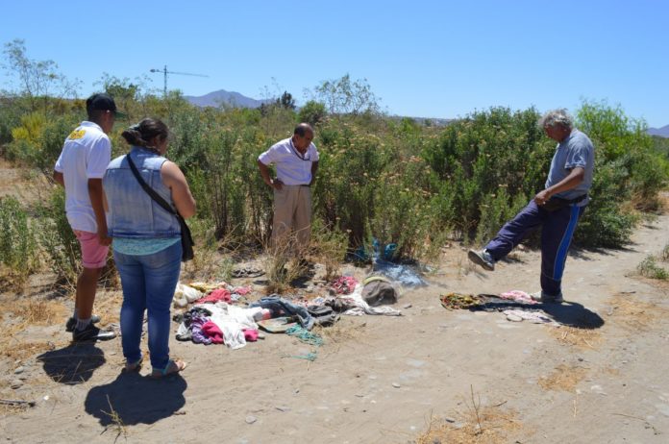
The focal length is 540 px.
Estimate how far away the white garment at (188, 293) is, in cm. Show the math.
Opposite edges: (174, 294), (203, 293)
Actual size ≈ 28.8 cm
Size in pixels = √((203 − 174)² + (294 − 293)²) = 29 px
Depth = focal length × actual size ÷ size in pixels = 540 × 28.8 ÷ 29 = 536.3 cm
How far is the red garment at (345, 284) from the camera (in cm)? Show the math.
Opposite edges: (331, 285), (356, 284)
Actual size ≈ 28.1 cm
Size in pixels = √((356 − 331)² + (285 − 284)²) = 25 px
Depth = focal length × actual size ÷ size in pixels = 540 × 28.1 ÷ 25 = 607.0 cm
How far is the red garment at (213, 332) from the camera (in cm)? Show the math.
Opposite edges: (202, 324), (223, 343)
Actual size ≈ 23.4 cm
Size in pixels = √((223 − 202)² + (343 − 324)²) = 28 px
Depth = focal length × actual size ÷ size in pixels = 540 × 23.4 ÷ 28 = 451.3 cm
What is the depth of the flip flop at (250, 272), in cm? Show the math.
Opposite edges: (230, 274), (265, 272)
Actual size ≈ 40.5 cm
Size in pixels = √((265 − 230)² + (274 − 272)²) = 35 px
Depth = focal length × actual size ÷ size in pixels = 540 × 40.5 ÷ 35 = 624.9 cm
